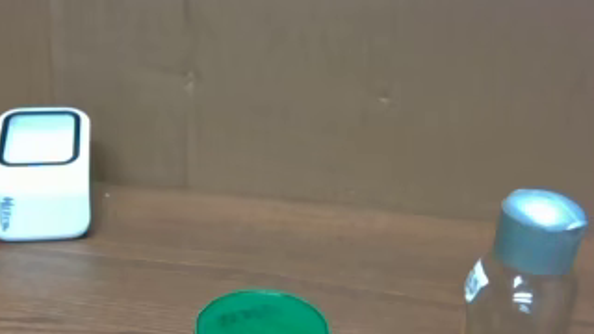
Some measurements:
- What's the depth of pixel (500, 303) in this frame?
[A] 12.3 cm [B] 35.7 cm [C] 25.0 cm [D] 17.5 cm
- C
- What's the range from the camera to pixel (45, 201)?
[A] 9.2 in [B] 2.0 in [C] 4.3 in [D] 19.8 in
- D
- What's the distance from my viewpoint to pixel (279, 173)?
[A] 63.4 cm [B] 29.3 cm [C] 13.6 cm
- A
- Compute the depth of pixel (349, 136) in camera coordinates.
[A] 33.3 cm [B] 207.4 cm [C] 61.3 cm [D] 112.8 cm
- C
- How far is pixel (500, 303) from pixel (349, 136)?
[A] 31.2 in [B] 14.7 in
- B
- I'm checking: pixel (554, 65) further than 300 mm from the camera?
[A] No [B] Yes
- B
